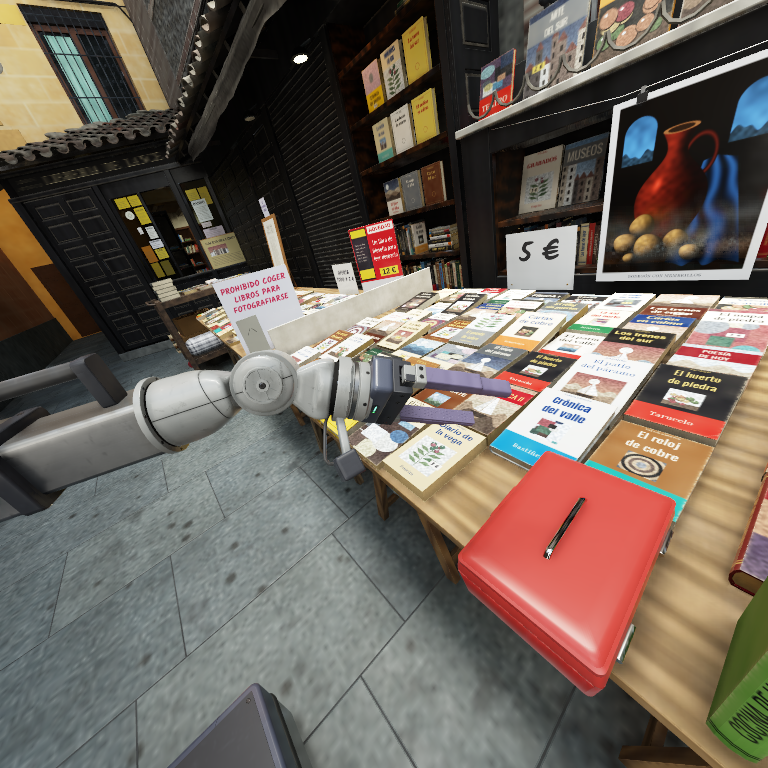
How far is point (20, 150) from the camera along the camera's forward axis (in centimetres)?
429.7

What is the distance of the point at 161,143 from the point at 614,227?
242.00 inches

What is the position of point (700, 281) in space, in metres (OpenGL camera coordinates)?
(1.328, 0.430, -1.260)

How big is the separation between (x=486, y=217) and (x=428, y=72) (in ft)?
2.746

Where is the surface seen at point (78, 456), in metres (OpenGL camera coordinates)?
(-0.263, -0.062, -0.259)

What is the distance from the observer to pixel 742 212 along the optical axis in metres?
1.069

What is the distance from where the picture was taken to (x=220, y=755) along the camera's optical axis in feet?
2.182

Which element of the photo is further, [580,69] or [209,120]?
[209,120]

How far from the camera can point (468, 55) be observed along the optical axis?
63.16 inches

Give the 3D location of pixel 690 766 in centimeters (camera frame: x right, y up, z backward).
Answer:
(52.4, -65.4, -51.3)

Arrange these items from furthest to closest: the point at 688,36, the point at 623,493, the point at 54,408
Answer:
the point at 54,408 > the point at 688,36 > the point at 623,493

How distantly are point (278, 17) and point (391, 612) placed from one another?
12.654ft

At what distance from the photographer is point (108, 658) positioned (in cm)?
114.4

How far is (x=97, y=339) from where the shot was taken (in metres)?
9.408

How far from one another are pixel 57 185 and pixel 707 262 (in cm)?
739.7

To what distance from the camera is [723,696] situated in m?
0.263

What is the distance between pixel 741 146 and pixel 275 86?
3268 millimetres

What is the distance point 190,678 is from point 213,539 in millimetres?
578

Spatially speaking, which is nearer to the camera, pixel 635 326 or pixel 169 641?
pixel 635 326

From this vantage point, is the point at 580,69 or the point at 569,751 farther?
the point at 580,69

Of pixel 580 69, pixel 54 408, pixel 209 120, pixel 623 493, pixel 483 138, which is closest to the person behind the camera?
pixel 623 493

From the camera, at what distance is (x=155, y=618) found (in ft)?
4.058

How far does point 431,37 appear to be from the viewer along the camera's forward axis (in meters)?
1.865
